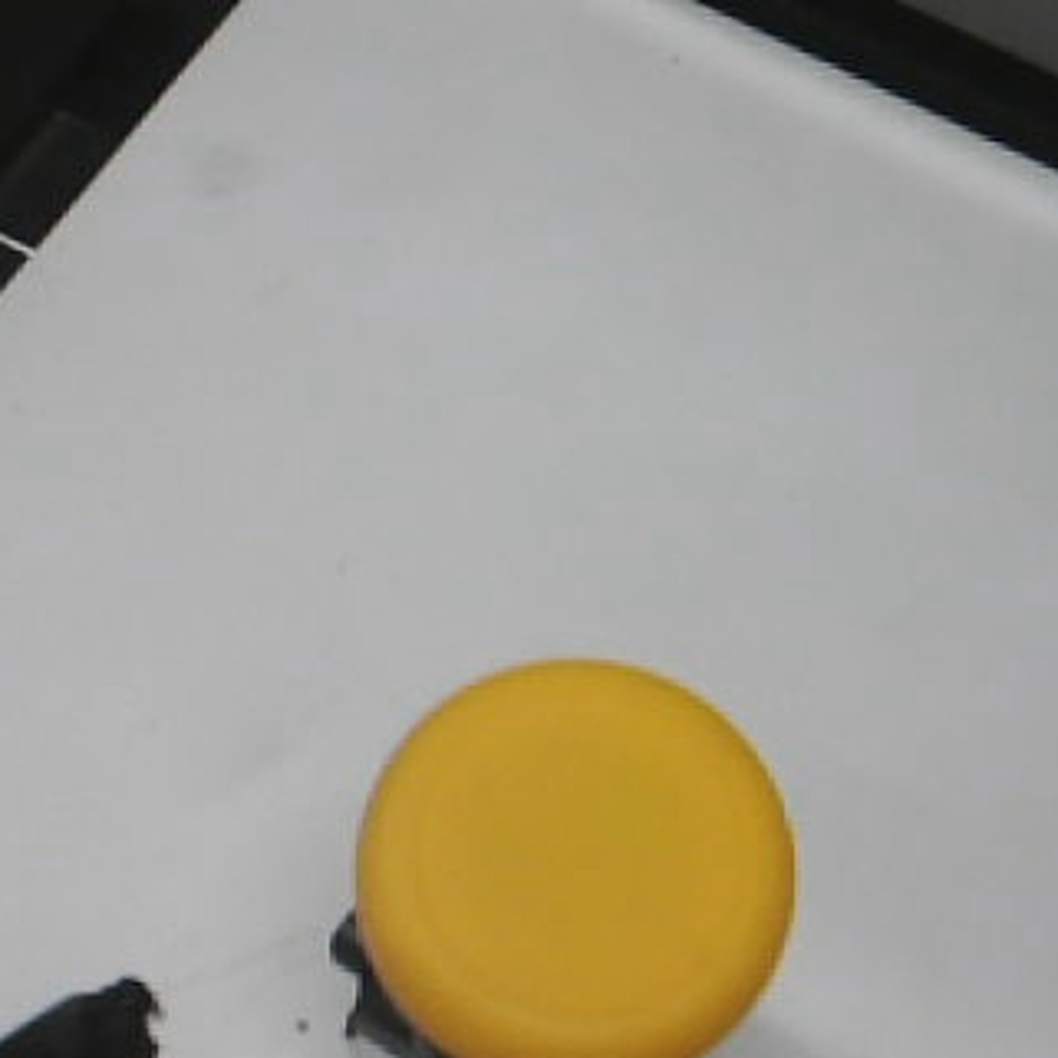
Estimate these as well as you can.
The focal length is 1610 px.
Edge to edge, the yellow button spans 3.8 cm.
The distance from the camera to the yellow button is 14.0 cm.
